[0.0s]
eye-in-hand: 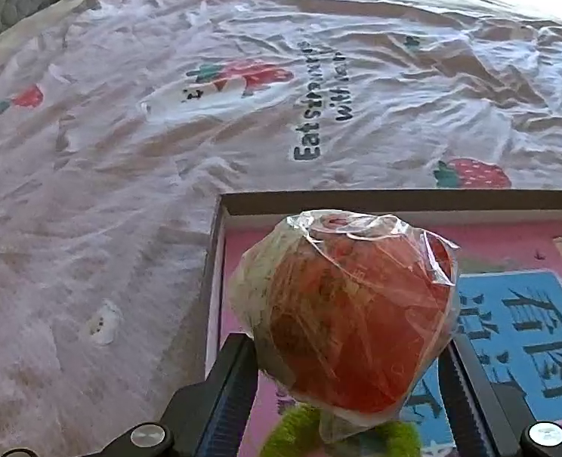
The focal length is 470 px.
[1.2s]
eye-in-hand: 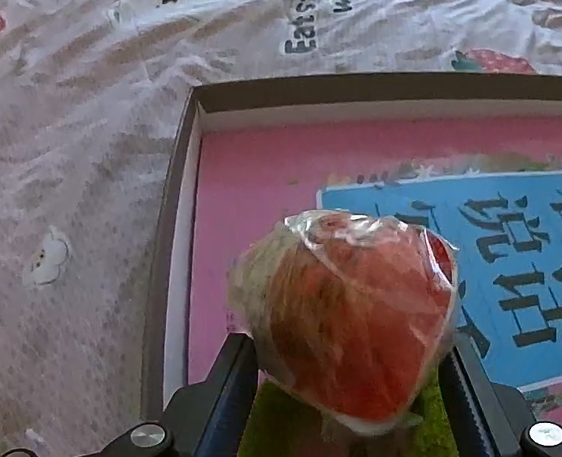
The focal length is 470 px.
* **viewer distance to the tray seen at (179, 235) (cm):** 19.1
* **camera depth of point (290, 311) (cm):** 10.2
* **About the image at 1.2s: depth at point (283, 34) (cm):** 33.2
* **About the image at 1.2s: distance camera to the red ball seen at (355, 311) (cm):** 9.6
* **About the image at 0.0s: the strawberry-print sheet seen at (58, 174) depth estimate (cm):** 35.5
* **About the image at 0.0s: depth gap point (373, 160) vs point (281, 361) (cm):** 28.9
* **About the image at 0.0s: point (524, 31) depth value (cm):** 70.7
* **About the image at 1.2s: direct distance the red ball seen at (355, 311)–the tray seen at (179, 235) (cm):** 11.2
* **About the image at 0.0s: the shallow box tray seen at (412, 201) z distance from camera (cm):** 31.8
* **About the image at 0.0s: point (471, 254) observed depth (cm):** 30.3
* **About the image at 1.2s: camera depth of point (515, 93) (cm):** 24.8
